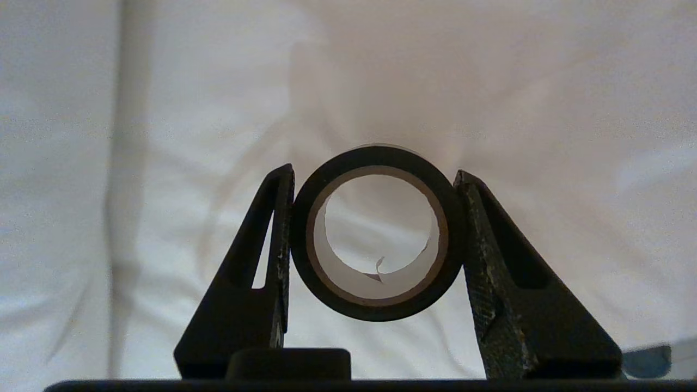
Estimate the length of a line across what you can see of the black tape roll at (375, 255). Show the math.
Physical span ≈ 5.8 cm
Opposite edges: (373, 321), (381, 146)
Apparent span = √((381 - 373)² + (321 - 146)²) = 175 px
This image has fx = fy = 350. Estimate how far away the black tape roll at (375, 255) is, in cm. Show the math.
Depth = focal length × physical span / apparent span = 350 × 5.8 / 175 = 11.6 cm
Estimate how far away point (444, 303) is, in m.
0.162
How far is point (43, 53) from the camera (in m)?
0.130
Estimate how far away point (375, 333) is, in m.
0.174
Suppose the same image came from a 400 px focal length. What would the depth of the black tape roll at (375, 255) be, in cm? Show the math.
Depth = focal length × physical span / apparent span = 400 × 5.8 / 175 = 13.3 cm
